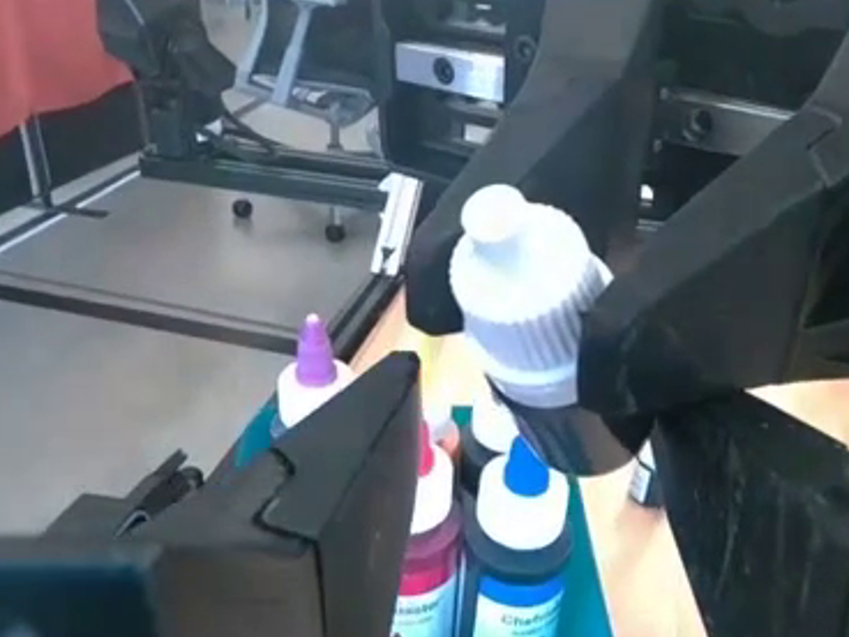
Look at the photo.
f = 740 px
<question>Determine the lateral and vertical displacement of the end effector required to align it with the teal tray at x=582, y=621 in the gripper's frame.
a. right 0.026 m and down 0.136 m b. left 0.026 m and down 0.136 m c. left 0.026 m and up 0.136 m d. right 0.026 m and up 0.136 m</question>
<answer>a</answer>
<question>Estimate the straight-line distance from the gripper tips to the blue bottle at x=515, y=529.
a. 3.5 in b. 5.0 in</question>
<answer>b</answer>
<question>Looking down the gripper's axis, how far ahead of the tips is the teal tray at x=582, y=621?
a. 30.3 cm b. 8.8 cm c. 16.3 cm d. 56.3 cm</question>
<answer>b</answer>
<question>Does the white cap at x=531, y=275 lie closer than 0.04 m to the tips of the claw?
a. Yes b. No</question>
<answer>a</answer>
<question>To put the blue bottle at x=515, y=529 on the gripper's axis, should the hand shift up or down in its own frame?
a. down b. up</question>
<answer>a</answer>
